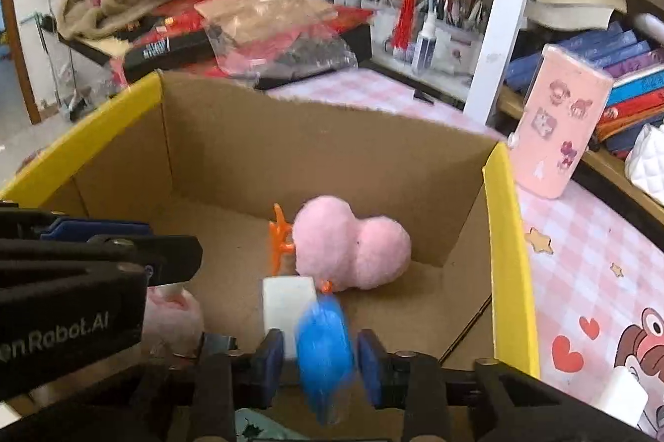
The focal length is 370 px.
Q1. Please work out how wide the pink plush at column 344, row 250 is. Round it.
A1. 5 cm

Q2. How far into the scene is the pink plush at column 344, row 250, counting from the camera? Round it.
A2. 22 cm

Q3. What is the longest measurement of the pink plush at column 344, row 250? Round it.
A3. 7 cm

